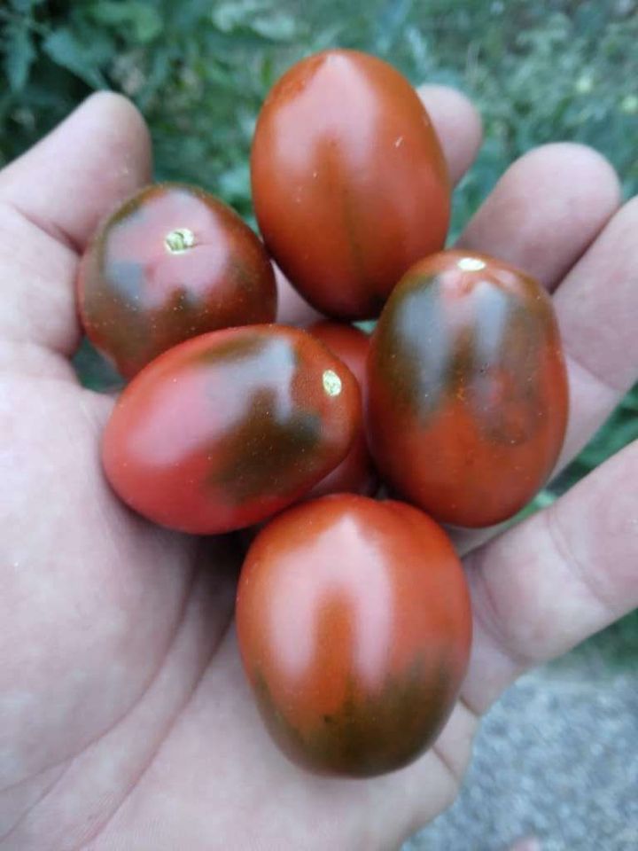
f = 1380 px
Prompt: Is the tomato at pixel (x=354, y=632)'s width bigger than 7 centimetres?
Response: nope

